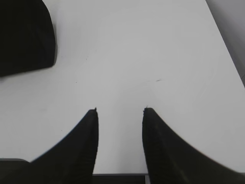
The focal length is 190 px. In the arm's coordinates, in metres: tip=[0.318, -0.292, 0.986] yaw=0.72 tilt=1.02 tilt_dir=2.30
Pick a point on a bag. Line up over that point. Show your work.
Bag: pixel (23, 36)
Going straight down, the gripper lands at: (121, 176)
Offset right in the image ≈ -0.175 m
Offset up in the image ≈ 0.223 m
Image right, in the arm's axes = (cos(yaw), sin(yaw)) = (cos(0.72), sin(0.72)) = (0.752, 0.659)
Image up, in the arm's axes = (-sin(yaw), cos(yaw)) = (-0.659, 0.752)
Move = offset right · image right + offset up · image up = -0.175 · (0.752, 0.659) + 0.223 · (-0.659, 0.752) = (-0.279, 0.052) m
New position = tip + move = (0.318, -0.292) + (-0.279, 0.052) = (0.039, -0.240) m
Distance to move = √((-0.279)² + 0.052²) = 0.284 m
Already lined up (within 0.02 m)? 0.284 ≥ 0.02, so no
